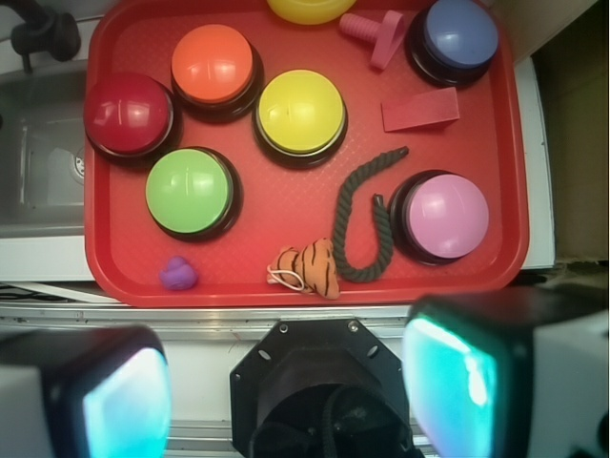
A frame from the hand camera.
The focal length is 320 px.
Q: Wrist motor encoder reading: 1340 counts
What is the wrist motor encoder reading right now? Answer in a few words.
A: 1340 counts
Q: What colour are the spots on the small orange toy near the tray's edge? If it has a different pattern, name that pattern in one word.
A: Stripes
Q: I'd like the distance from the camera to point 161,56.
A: Roughly 300 mm.
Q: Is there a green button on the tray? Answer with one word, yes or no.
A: Yes
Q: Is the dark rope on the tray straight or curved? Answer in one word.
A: Curved
